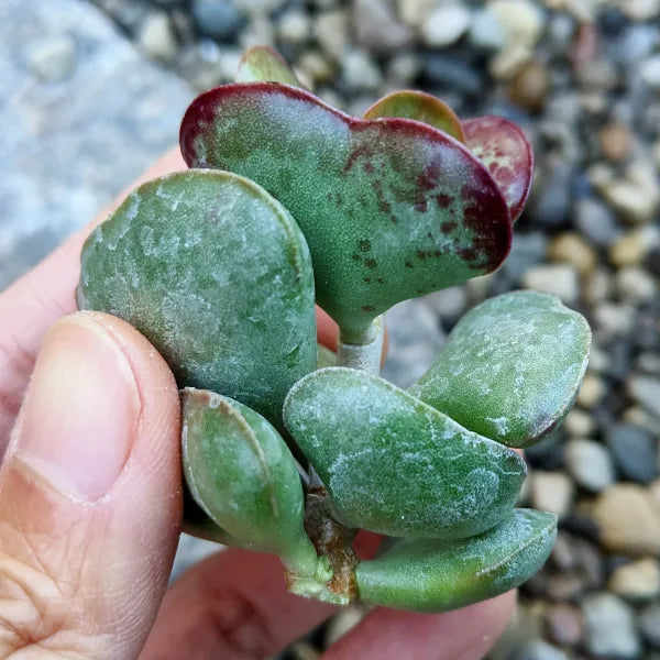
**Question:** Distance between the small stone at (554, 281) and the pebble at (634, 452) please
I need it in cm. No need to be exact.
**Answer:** I'd say 5 cm.

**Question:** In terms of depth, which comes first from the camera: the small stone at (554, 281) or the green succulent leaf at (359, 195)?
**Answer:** Pretty sure it's the green succulent leaf.

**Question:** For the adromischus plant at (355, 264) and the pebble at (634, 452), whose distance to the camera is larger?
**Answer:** The pebble sits farther back.

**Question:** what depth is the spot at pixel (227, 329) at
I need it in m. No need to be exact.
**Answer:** 0.16 m.

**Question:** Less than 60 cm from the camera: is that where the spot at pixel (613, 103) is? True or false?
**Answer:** True.

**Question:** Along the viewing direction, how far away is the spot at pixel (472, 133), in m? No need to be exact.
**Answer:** It's 0.17 m away.

